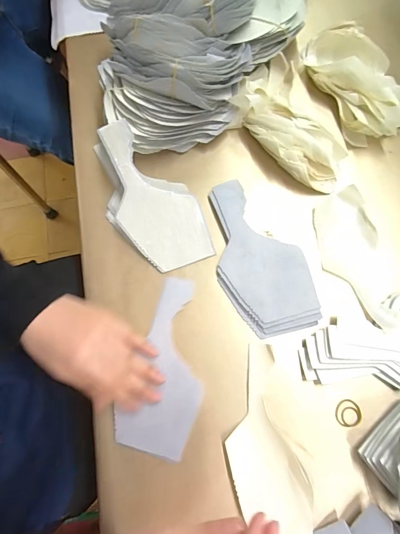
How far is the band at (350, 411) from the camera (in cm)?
35.4
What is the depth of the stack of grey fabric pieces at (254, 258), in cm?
39.2
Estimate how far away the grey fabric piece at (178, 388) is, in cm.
36.1
